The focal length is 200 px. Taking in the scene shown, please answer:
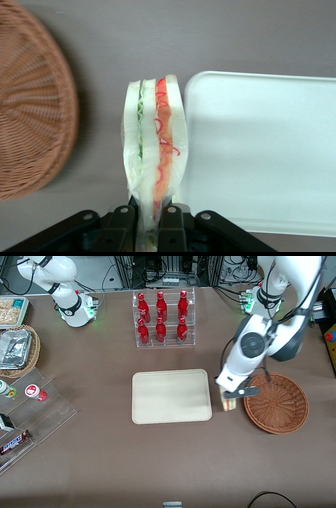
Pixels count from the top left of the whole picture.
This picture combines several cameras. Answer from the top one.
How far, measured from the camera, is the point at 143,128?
0.465ft

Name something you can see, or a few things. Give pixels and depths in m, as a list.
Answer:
- sandwich (154,153): 0.134 m

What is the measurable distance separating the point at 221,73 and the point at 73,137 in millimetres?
229

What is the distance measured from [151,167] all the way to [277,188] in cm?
29.7

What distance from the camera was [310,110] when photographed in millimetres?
313

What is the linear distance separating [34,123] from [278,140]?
15.14 inches

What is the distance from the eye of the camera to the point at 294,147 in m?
0.33

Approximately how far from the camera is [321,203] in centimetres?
34.7

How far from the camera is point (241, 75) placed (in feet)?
1.00

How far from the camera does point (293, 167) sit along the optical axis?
334 millimetres

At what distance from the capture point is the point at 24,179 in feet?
1.01

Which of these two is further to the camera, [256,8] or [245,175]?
[245,175]

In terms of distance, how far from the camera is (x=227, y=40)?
295mm

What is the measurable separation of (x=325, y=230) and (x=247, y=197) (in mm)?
154

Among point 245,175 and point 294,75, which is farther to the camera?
point 245,175

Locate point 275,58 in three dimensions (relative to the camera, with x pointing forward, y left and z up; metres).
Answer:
(0.299, -0.156, 0.103)

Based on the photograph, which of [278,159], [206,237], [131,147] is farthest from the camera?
[278,159]

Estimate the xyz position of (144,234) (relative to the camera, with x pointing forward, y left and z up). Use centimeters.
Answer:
(11.8, 1.4, -6.2)
